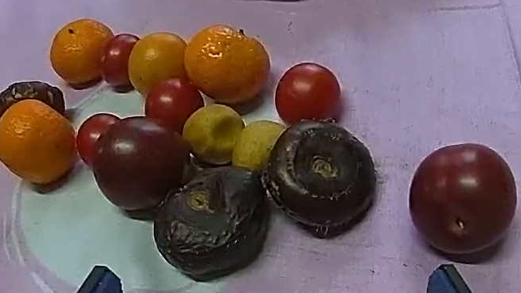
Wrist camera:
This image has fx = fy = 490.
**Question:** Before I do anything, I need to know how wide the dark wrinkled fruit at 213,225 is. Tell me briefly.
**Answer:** To fit around the dark wrinkled fruit at 213,225, the fingers should spread 1.8 inches.

